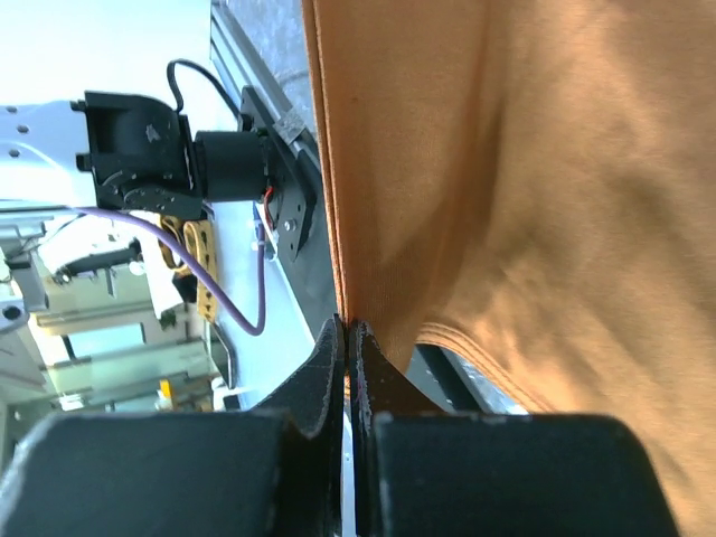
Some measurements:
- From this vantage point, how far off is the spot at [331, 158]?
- 13.5 centimeters.
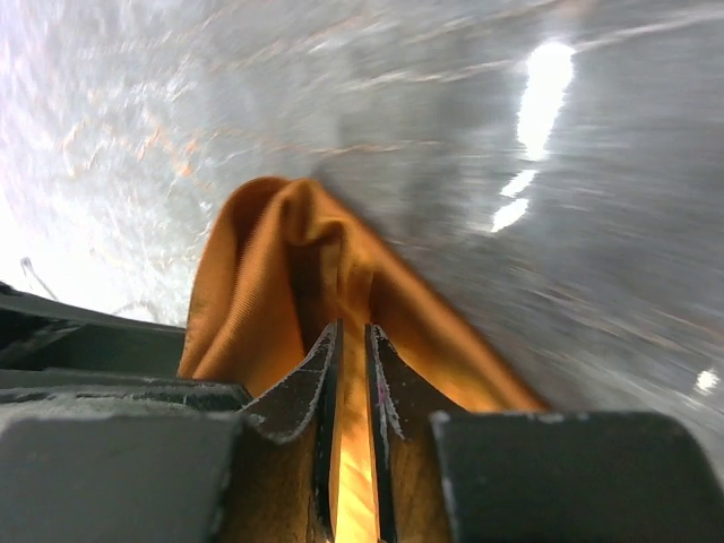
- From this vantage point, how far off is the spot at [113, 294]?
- 38.3 centimeters.
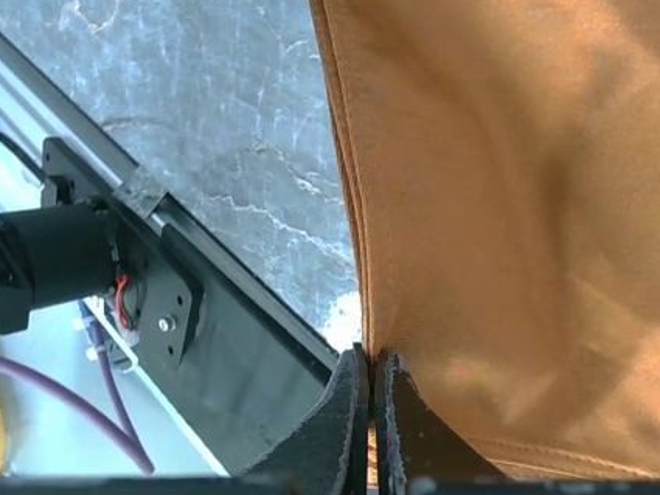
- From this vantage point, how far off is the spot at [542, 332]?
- 18.2 centimeters.
